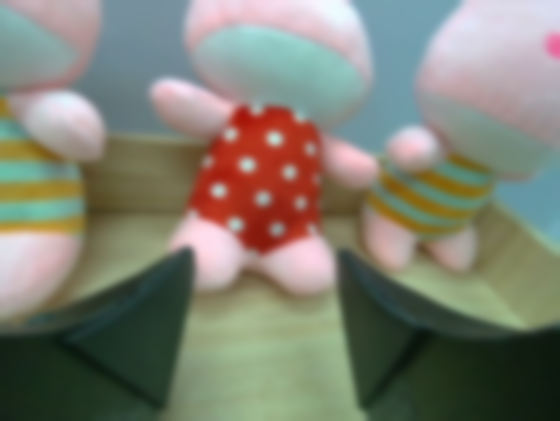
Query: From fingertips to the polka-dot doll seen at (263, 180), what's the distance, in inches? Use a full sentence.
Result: The distance separating the polka-dot doll seen at (263, 180) from the fingertips is 1.9 in.
